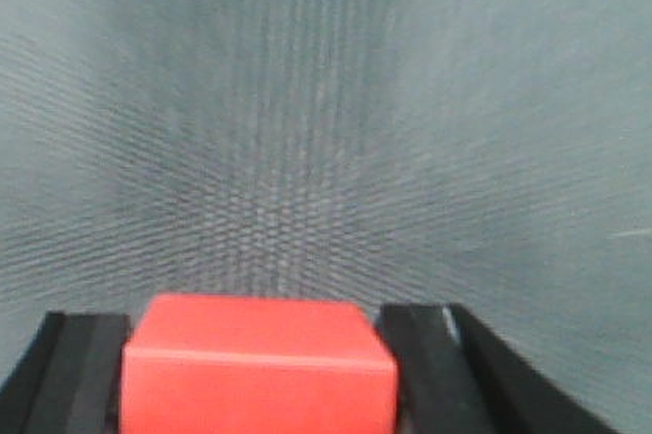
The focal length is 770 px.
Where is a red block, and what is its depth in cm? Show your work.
Position in the image: (256, 403)
Opposite edges: (120, 423), (393, 423)
Apparent size = 393 − 120 = 273 px
Physical size ≈ 3.3 cm
Depth = focal length × physical size ÷ apparent size = 770 × 3.3 ÷ 273 = 9.3 cm
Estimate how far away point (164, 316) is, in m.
0.11
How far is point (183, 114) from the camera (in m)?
0.16
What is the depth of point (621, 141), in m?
0.16
